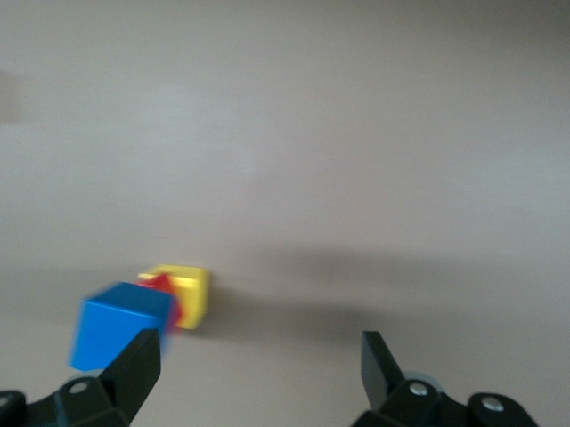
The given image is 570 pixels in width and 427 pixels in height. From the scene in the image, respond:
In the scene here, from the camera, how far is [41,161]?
0.365 metres

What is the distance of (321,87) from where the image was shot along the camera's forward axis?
36.3 centimetres

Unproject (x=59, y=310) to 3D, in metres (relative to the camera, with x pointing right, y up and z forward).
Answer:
(-0.251, -0.106, 0.376)

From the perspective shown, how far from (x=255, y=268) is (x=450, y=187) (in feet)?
0.752

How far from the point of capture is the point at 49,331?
0.378 meters

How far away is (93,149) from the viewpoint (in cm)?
36.5

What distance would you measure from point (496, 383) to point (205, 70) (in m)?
0.473

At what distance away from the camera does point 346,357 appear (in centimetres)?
38.3

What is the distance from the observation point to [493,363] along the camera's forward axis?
38.6 cm

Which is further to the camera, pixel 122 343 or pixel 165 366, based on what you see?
pixel 165 366

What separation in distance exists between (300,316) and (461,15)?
364 millimetres

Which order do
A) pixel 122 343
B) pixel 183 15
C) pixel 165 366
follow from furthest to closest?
1. pixel 165 366
2. pixel 183 15
3. pixel 122 343

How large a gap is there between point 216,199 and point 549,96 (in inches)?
14.70

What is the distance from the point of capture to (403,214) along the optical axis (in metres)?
0.374

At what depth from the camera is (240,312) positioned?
37.8 cm

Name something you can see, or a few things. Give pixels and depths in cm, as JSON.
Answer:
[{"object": "blue cube", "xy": [117, 325], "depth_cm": 24.5}]

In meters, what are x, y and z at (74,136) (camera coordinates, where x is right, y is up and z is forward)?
(-0.227, 0.084, 0.364)
